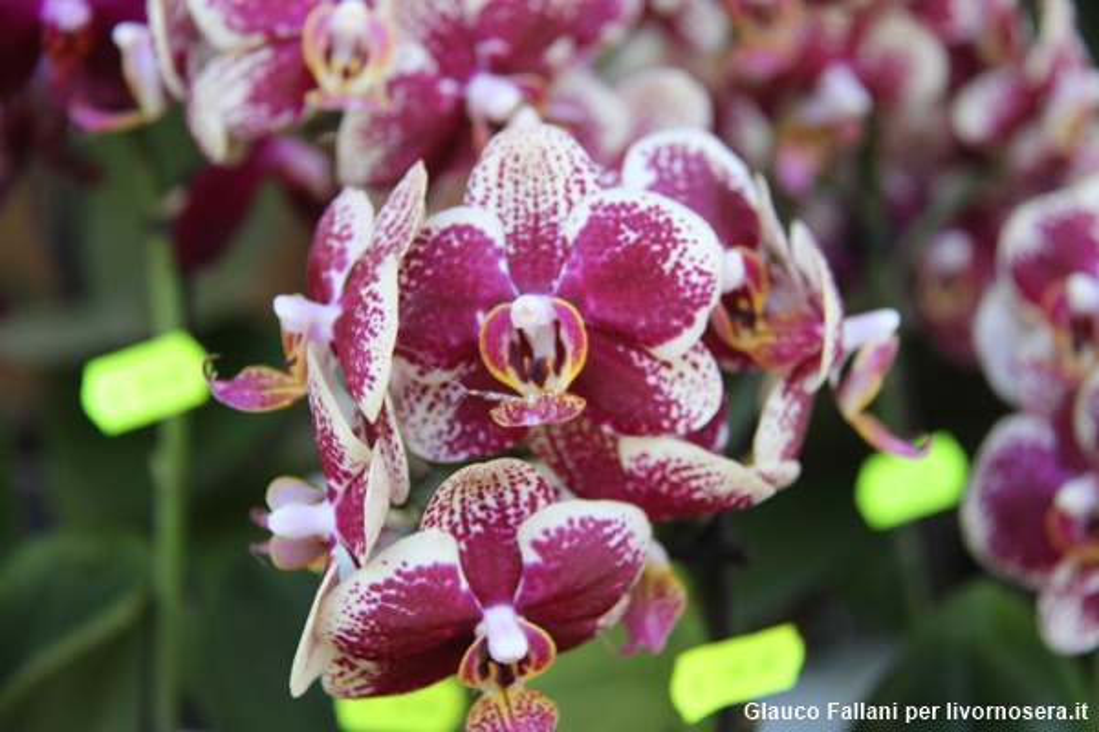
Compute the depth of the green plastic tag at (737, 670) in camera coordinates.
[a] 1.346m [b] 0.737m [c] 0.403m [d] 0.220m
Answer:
c
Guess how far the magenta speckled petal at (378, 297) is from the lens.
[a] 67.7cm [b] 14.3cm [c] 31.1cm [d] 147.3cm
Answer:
c
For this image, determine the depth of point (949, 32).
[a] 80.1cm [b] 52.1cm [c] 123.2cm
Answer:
b
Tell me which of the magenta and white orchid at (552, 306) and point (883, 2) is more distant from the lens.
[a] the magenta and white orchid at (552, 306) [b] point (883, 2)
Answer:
b
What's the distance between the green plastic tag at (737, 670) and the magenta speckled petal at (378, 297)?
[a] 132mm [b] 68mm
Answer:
a
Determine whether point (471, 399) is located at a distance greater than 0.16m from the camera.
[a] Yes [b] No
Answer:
a
